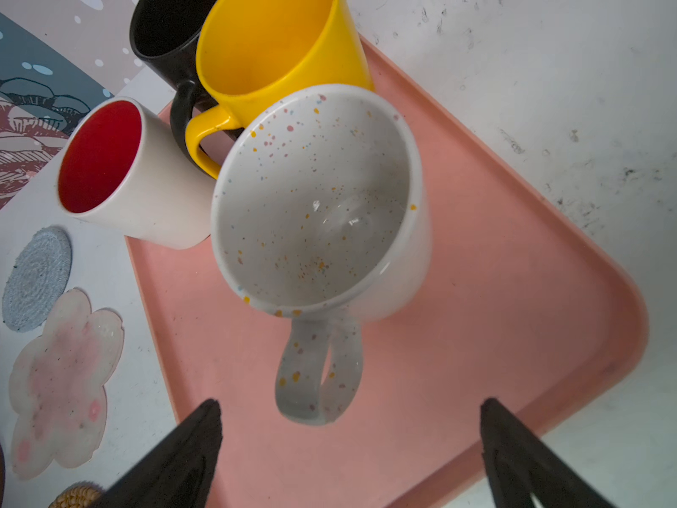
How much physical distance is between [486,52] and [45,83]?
50.7 cm

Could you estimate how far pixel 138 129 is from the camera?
21.7 cm

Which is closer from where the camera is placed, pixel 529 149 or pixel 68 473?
pixel 529 149

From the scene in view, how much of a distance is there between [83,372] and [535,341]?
0.363 meters

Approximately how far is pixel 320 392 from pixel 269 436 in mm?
119

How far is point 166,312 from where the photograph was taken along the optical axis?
0.251 meters

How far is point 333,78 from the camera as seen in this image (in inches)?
5.37

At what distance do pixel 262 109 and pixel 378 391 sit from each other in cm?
15.8

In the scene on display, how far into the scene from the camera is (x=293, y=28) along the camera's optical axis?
0.568ft

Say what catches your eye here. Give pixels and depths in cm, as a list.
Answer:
- speckled cup (319,198): 18.5 cm

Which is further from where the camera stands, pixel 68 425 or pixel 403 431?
pixel 68 425

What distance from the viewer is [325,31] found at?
121mm

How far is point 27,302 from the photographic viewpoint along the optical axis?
326 mm

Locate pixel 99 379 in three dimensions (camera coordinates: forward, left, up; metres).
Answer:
(0.263, 0.210, -0.104)

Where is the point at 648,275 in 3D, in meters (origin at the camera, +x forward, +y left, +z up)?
(0.137, -0.158, -0.010)

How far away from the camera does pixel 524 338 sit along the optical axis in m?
0.150

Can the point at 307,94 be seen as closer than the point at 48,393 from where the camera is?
Yes

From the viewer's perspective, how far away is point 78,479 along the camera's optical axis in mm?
247
